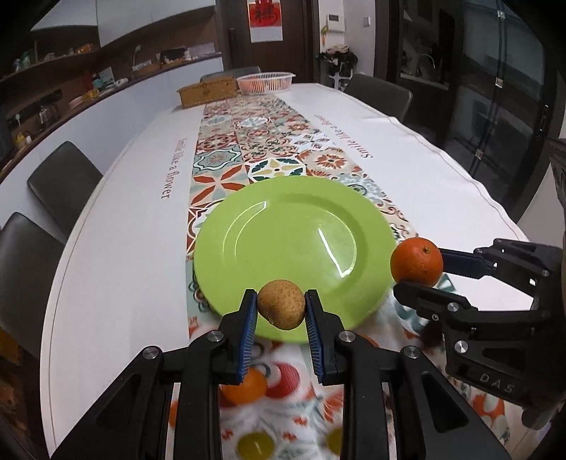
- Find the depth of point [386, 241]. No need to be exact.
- It's roughly 22 cm from the lens.
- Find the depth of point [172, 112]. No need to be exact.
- It's roughly 77 cm from the lens.
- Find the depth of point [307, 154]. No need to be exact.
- It's roughly 38 cm from the lens.
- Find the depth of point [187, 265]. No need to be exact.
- It's roughly 24 cm from the lens.
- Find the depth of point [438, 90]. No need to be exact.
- It's roughly 145 cm from the lens.
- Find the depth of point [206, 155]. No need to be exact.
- It's roughly 41 cm from the lens.
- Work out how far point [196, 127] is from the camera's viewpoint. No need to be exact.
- The depth is 55 cm.
